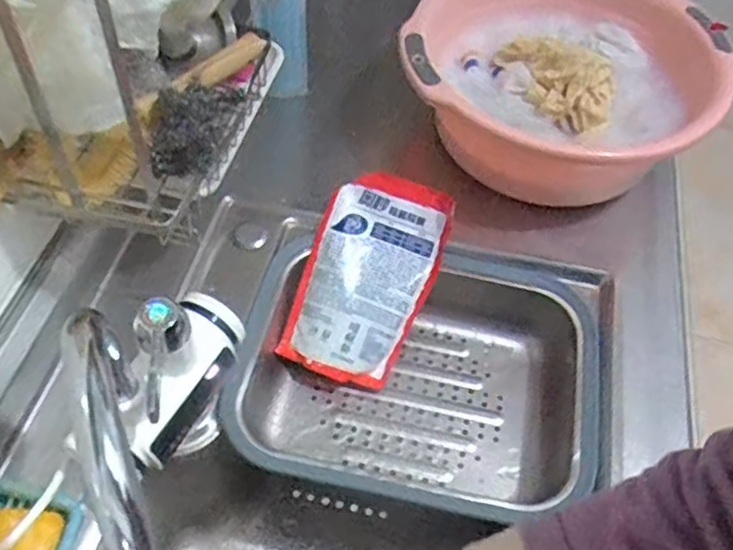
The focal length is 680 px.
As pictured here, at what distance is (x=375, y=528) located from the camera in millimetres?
740

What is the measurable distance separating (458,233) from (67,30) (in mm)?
443

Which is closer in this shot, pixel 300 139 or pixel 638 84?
pixel 638 84

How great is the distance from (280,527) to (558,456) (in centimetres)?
30.7

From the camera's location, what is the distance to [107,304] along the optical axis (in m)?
0.670

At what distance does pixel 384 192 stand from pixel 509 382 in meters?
0.247

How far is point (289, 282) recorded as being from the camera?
0.719 m

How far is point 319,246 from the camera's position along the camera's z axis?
0.731 m

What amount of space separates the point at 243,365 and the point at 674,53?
2.291ft

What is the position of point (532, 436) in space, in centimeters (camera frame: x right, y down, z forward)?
(17.3, 16.8, 71.1)

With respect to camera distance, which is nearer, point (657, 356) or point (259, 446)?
point (259, 446)

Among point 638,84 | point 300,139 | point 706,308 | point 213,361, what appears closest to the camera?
point 213,361

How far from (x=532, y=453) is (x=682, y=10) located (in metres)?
0.569

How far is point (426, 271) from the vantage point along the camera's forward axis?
28.67 inches

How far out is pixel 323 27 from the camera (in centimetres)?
135.6

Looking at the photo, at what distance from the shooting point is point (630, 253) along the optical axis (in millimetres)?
751

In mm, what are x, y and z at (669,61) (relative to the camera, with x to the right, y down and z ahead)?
(413, -291, 931)

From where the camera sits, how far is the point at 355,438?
0.695 metres

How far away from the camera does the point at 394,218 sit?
736mm

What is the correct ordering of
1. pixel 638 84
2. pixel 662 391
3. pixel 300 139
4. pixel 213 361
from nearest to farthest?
1. pixel 213 361
2. pixel 662 391
3. pixel 638 84
4. pixel 300 139

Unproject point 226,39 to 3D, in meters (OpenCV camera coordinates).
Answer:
(-0.135, -0.227, 0.660)

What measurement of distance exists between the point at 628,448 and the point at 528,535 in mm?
281

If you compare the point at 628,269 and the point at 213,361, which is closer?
the point at 213,361
